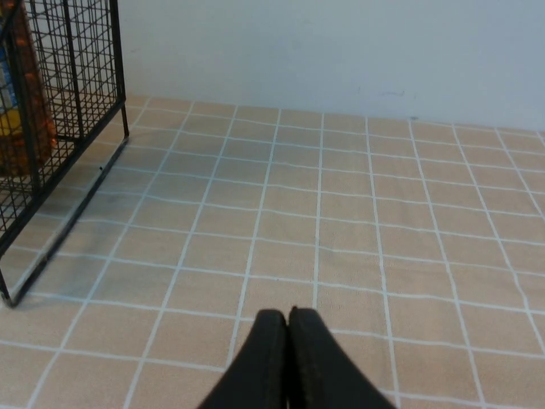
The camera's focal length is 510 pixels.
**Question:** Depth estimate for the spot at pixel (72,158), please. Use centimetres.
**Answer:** 38.7 centimetres

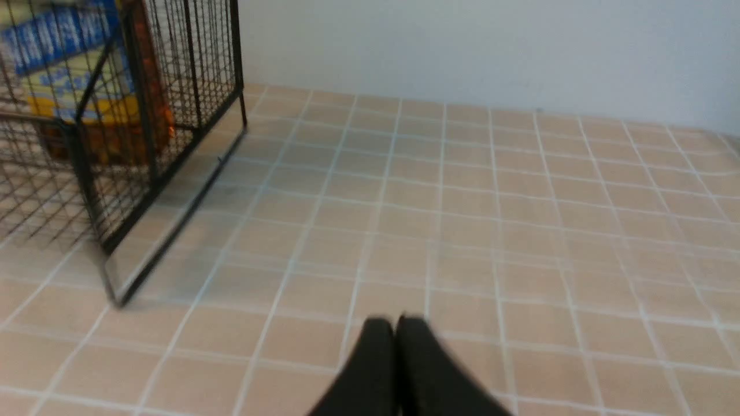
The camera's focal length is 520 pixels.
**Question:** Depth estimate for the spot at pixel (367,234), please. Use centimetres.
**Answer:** 38.6 centimetres

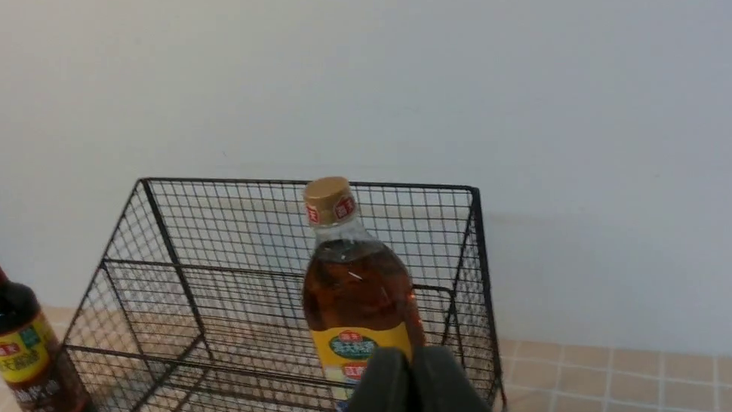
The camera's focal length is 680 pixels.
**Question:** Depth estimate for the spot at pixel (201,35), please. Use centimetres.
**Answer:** 68.9 centimetres

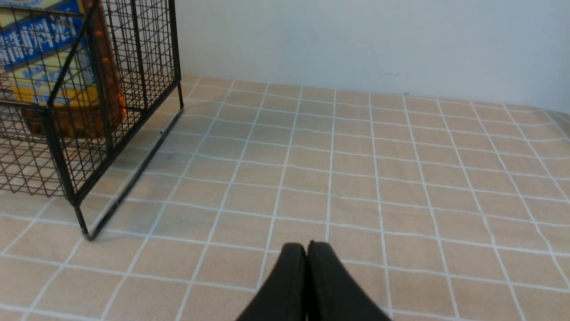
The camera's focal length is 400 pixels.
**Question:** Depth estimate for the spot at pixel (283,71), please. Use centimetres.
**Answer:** 57.1 centimetres

